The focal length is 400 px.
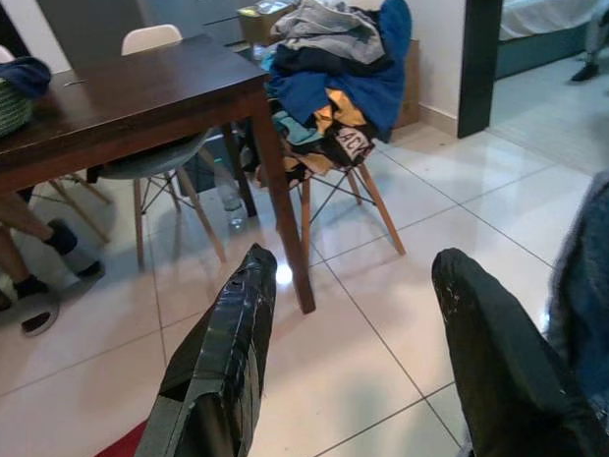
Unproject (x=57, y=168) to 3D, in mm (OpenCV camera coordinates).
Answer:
(-417, -101, 684)

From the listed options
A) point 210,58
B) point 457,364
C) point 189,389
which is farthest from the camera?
point 210,58

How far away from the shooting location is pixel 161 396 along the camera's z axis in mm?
65

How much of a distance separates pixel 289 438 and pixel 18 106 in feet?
2.725

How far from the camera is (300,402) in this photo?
36.47 inches

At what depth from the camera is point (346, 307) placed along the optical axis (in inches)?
43.89

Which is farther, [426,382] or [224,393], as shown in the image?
[426,382]

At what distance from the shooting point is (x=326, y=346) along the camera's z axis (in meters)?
1.031

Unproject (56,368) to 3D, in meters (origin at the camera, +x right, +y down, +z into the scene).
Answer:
(-0.685, 0.386, 1.123)

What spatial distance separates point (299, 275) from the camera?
1.044 meters

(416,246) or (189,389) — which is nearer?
(189,389)

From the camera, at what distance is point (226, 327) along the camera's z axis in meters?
0.073

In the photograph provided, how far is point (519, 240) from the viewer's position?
1.199m

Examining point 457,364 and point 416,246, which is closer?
point 457,364

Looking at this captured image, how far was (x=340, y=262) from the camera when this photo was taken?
1247 millimetres

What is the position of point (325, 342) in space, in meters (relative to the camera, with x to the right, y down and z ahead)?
(0.055, 0.295, 1.039)

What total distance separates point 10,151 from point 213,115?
0.328 meters

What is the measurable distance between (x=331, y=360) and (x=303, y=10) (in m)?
0.832

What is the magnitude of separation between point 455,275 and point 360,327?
100.1cm

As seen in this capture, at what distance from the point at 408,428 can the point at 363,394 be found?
0.384 ft

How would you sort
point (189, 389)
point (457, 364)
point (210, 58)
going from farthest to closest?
1. point (210, 58)
2. point (457, 364)
3. point (189, 389)

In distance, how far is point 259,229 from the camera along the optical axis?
1.480m

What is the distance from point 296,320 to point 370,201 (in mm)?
532
